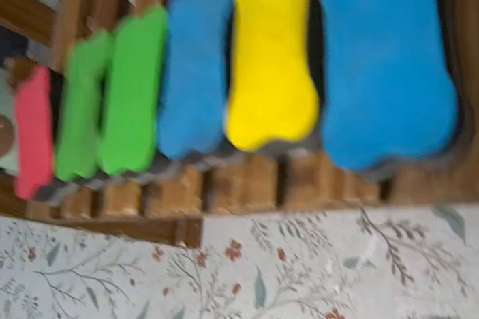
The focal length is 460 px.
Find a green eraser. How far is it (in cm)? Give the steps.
Position in the image: (127, 149)
Edge pixels: (124, 171), (138, 16)
Size in the image = sqrt((138 - 124)**2 + (171 - 16)**2) = 156 px
True size ~ 7.0 cm
Depth = focal length * true size / size in the image = 460 * 7.0 / 156 = 20.6 cm
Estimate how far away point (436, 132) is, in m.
0.121
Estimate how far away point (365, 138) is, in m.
0.133
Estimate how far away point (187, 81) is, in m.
0.186
